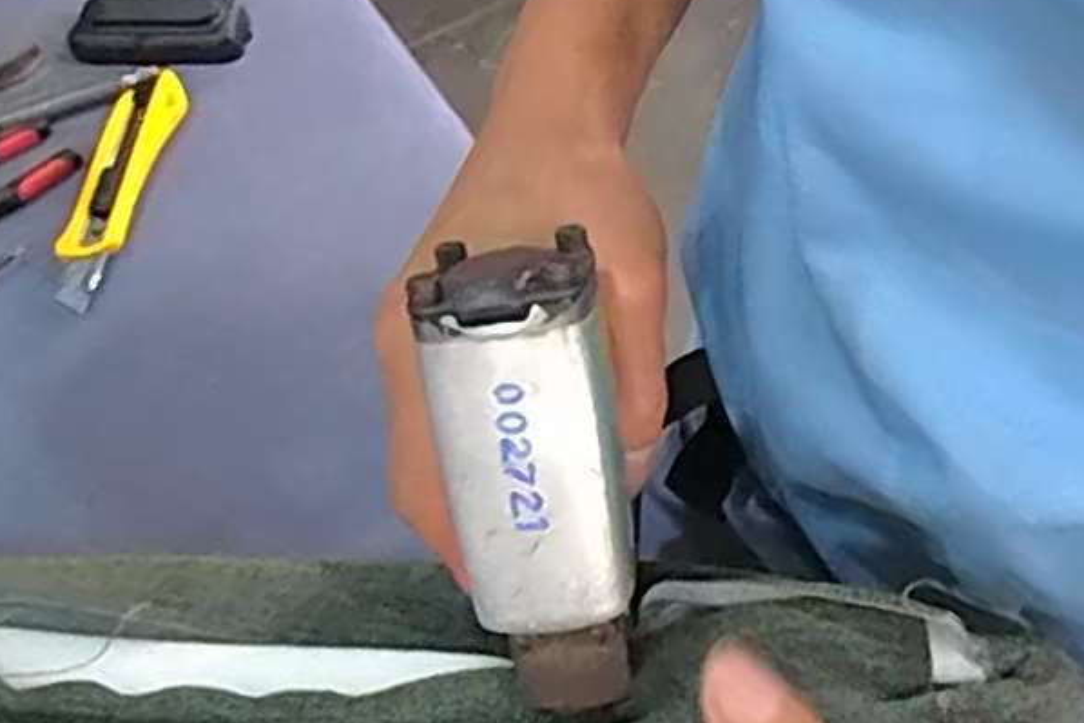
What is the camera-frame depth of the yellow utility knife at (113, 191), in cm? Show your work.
Opposite edges: (171, 68), (60, 302)
True span parallel to the image plane ~ 15.4 cm
Span in the image = sqrt((171 - 60)**2 + (302 - 68)**2) = 259 px
Focal length ~ 1090 px
Depth = focal length * true span / span in the image = 1090 * 15.4 / 259 = 64.8 cm
